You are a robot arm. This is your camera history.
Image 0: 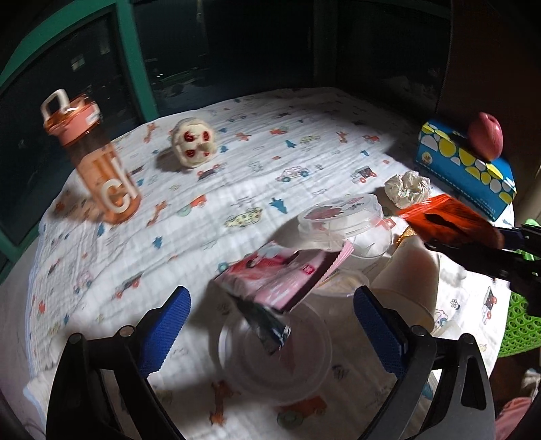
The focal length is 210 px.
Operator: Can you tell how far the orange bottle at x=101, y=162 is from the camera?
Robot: about 210 millimetres
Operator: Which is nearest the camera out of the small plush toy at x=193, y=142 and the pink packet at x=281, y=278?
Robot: the pink packet
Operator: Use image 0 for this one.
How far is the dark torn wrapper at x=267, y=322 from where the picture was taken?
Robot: about 135 millimetres
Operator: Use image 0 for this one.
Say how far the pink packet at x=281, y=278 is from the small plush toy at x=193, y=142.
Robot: about 277 millimetres
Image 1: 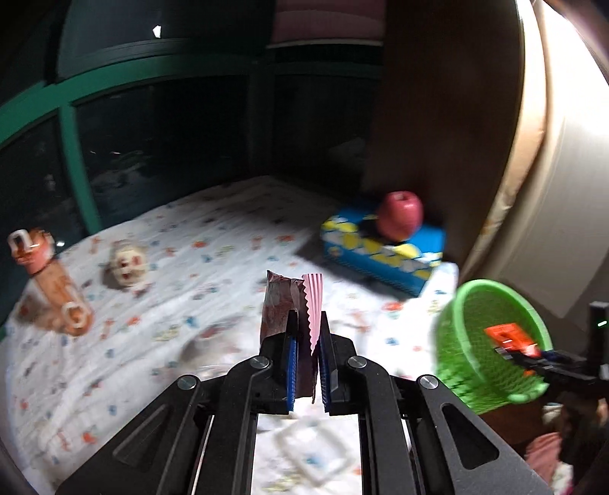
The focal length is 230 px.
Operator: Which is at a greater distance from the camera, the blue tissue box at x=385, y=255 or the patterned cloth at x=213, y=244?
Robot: the patterned cloth
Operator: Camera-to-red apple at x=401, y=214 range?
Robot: about 366 millimetres
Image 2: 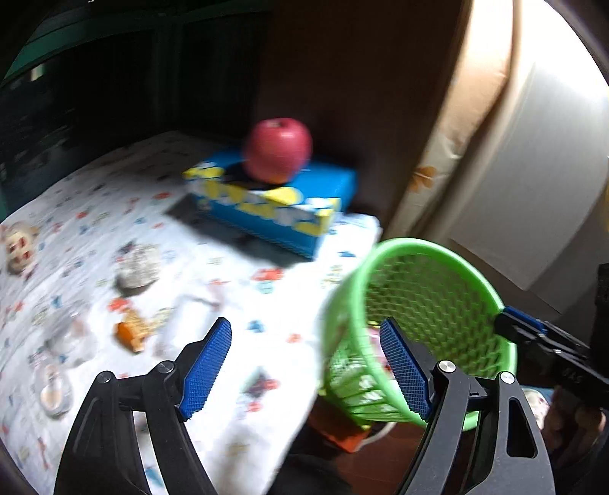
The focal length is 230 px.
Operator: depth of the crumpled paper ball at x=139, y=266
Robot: about 230 millimetres
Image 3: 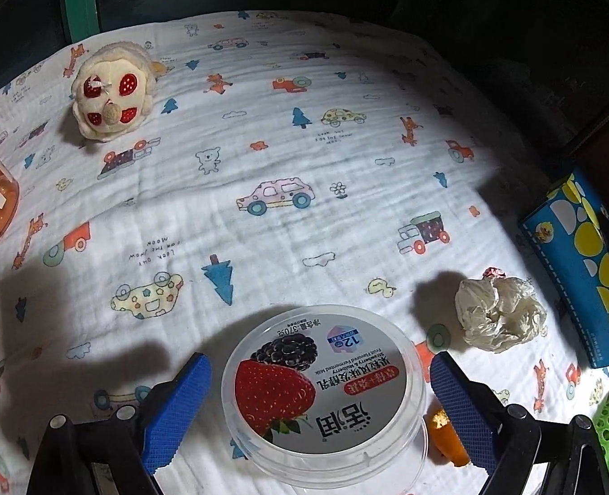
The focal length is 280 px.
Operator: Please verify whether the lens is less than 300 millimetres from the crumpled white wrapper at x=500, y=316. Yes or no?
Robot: yes
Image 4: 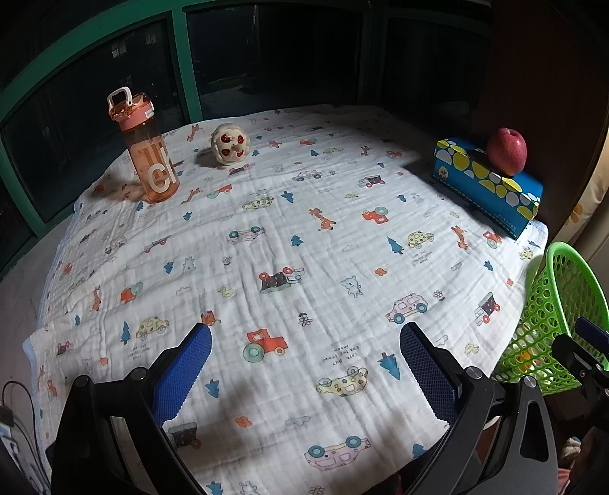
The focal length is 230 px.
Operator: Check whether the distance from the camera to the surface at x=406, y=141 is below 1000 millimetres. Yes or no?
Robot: yes
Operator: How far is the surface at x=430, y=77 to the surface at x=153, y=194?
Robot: about 835 millimetres
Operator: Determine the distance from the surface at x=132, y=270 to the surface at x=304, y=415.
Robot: about 305 millimetres
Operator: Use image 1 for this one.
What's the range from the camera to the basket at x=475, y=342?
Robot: about 441 millimetres
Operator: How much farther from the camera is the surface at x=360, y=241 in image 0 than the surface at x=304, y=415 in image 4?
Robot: 56 millimetres
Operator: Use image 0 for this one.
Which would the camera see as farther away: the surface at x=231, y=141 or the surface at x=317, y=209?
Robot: the surface at x=231, y=141
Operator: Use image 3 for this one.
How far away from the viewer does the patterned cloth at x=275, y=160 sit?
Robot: about 211 millimetres
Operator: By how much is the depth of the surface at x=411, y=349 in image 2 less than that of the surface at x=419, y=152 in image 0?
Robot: 221 millimetres
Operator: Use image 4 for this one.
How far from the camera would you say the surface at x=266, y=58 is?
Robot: about 481 millimetres
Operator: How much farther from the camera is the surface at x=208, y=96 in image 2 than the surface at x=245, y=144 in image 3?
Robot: 319 millimetres
